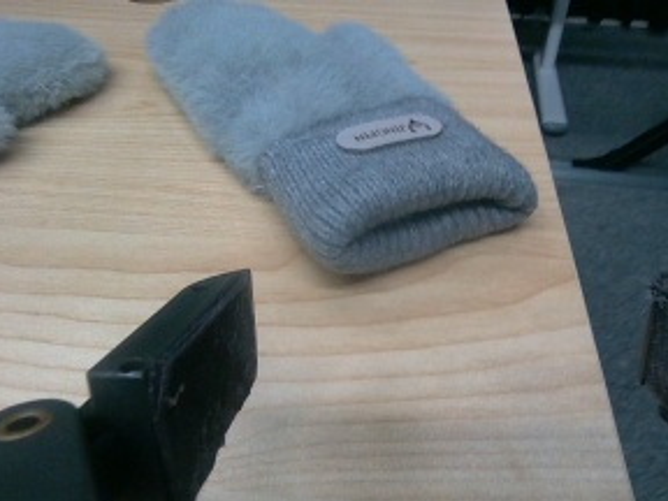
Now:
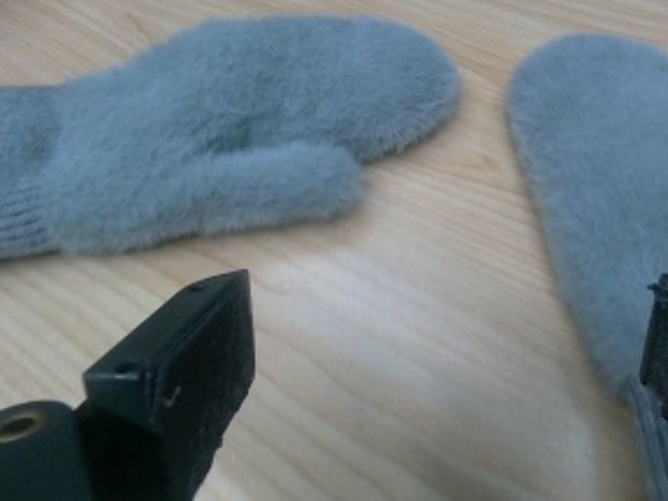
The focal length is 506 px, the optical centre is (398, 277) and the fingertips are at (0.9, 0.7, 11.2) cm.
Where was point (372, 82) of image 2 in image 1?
[5, 51]
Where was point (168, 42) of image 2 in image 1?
out of view
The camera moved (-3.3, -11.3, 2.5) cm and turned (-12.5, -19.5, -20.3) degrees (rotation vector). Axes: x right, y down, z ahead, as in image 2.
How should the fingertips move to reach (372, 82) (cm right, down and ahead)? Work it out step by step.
Match in image 1: (5, 51)
Lens distortion: small
Without the rotation = (5, 51) rotated by (12.5, 19.5, 20.3) degrees = (305, -142)
Shift in y = -142 - 82 = -224 px
Pixels from centre = -142 - 277 = -419 px
Depth = (focal length × move down - pixels from centre × move ahead) / shift = (506 × (-11.3) - (-419) × 2.5) / (-224) = (-5717.8 - (-1047.5)) / (-224) = -4670.3 / (-224) = 20.8 cm
Right of the camera = (x - centre x) × depth / focal length = (372 - 398) × 20.8 / 506 = -1.1 cm
Down from the camera = (y - centre y) × depth / focal length = (82 - 277) × 20.8 / 506 = -8.0 cm
Offset = (right, down, depth) - fingertips = (-1.1, -8.0, 20.8) - (0.9, 0.7, 11.2) = (-2.0, -8.7, 9.6) cm
Between the fingers? no
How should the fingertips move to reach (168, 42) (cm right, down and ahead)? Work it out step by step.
Match in image 1: out of view, so can't triangulate
Depth ≈ 21.3 cm
Right of the camera ≈ -9.8 cm
Down from the camera ≈ -10.0 cm
Offset = (right, down, depth) - fingertips = (-9.8, -10.0, 21.3) - (0.9, 0.7, 11.2) = (-10.7, -10.7, 10.1) cm
Between the fingers? no
